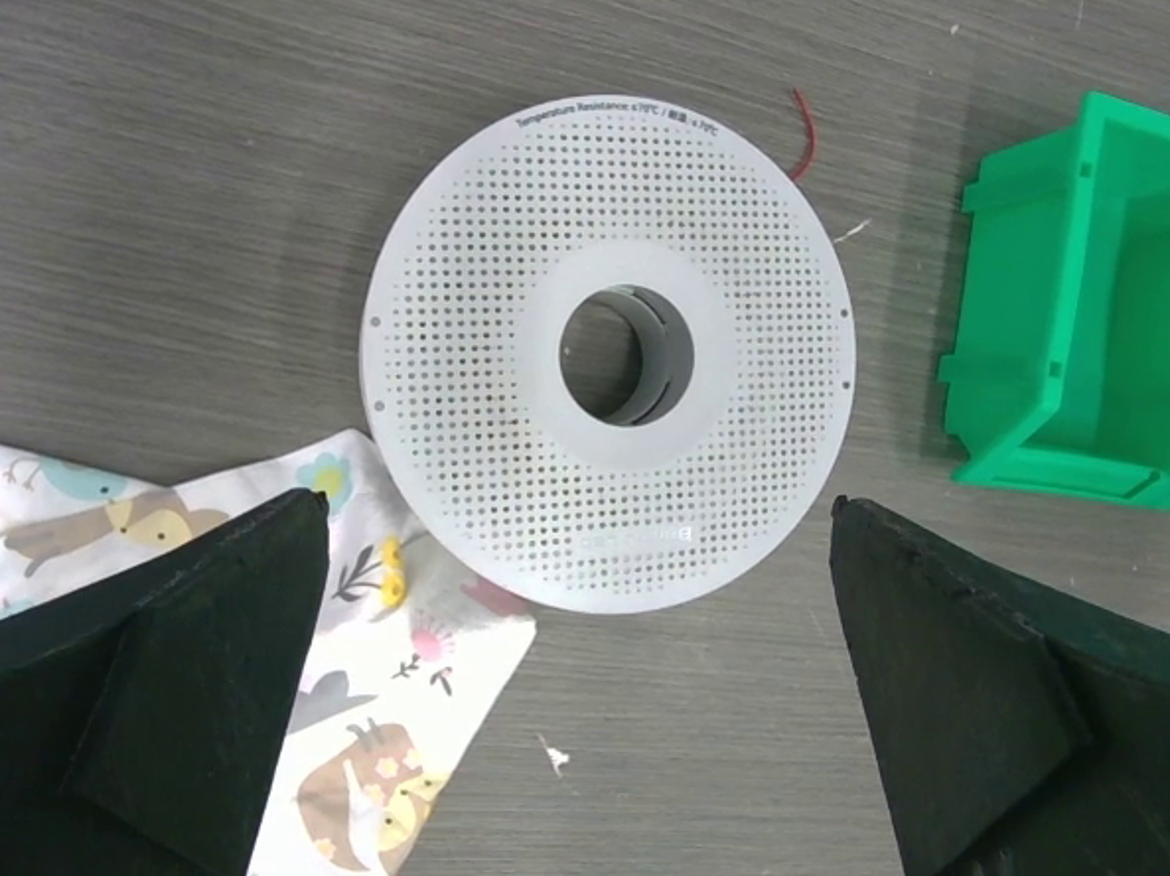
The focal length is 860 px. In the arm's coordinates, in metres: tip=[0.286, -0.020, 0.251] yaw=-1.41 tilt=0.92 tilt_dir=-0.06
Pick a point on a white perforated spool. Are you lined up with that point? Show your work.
White perforated spool: pixel (606, 196)
Going straight down, the gripper lands at: (455, 465)
Gap right in the image ≈ 0.056 m
Gap up in the image ≈ 0.101 m
Image right, in the arm's axes = (cos(yaw), sin(yaw)) = (cos(-1.41), sin(-1.41)) = (0.160, -0.987)
Image up, in the arm's axes = (-sin(yaw), cos(yaw)) = (0.987, 0.160)
Move = gap right · image right + gap up · image up = 0.056 · (0.160, -0.987) + 0.101 · (0.987, 0.160) = (0.109, -0.039) m
New position = tip + move = (0.286, -0.020) + (0.109, -0.039) = (0.395, -0.059) m
Length of the move = √(0.109² + (-0.039)²) = 0.116 m
Lined up (within 0.02 m)? 0.116 ≥ 0.02, so no
